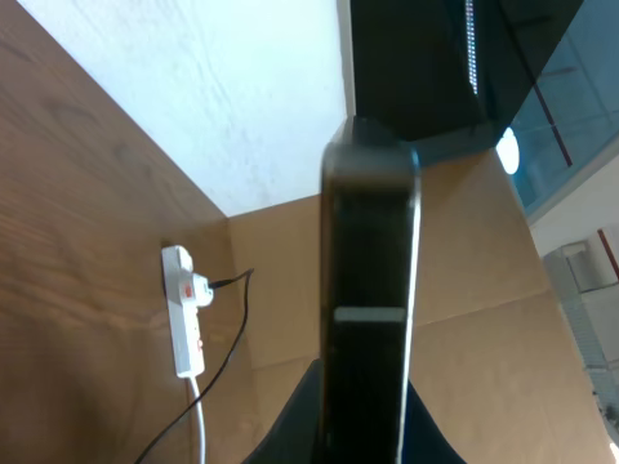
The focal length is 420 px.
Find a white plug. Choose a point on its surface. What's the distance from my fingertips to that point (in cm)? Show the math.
Where the fingertips would meet: at (353, 380), depth ≈ 9.5 cm
White plug: at (190, 295), depth ≈ 64.0 cm
Forward = object depth - fingertip depth = 64.0 - 9.5 = 54.5 cm
Right of the fingertips ≈ -25.6 cm
Down from the fingertips ≈ 6.3 cm
Distance = √(forward² + right² + down²) = √(54.5² + (-25.6)² + 6.3²) = 60.5 cm
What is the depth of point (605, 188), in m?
2.020
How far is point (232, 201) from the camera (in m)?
1.072
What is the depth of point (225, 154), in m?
0.852
